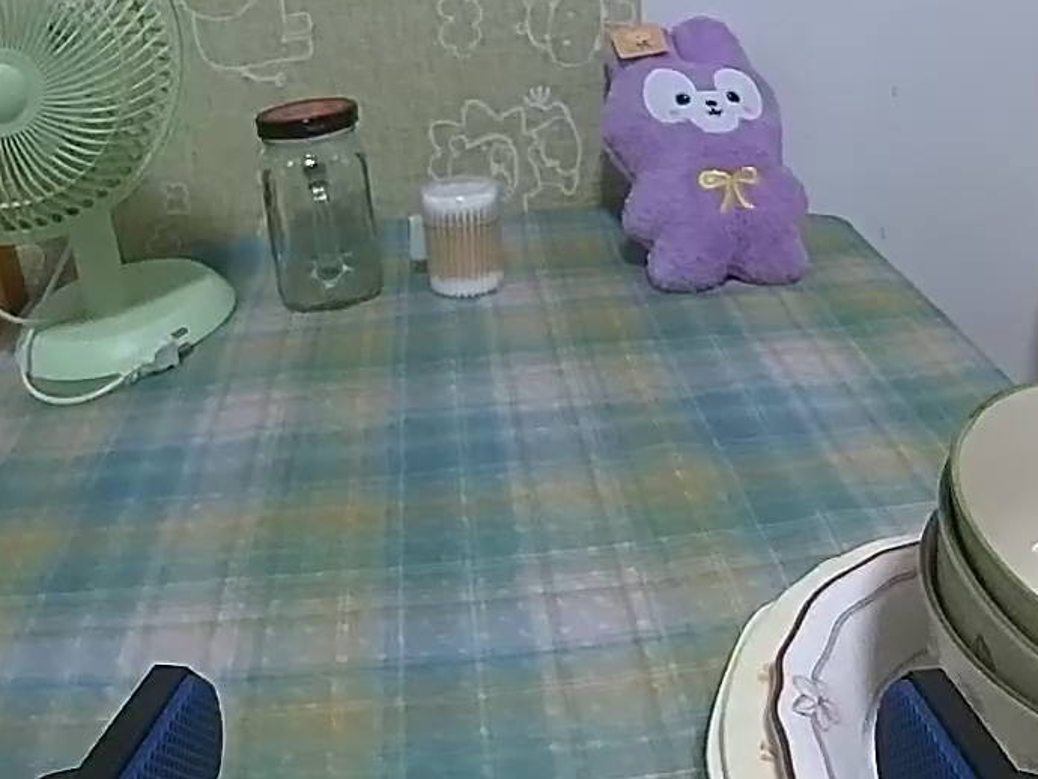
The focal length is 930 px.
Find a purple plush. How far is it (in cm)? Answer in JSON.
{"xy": [712, 166], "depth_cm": 63.4}
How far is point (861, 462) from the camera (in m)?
0.466
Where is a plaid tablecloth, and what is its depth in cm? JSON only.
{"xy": [403, 542], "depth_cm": 42.9}
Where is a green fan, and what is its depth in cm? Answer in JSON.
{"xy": [27, 121], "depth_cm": 45.2}
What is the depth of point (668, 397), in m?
0.527
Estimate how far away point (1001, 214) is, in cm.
82.0
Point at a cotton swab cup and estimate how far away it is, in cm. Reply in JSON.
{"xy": [464, 241], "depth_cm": 63.8}
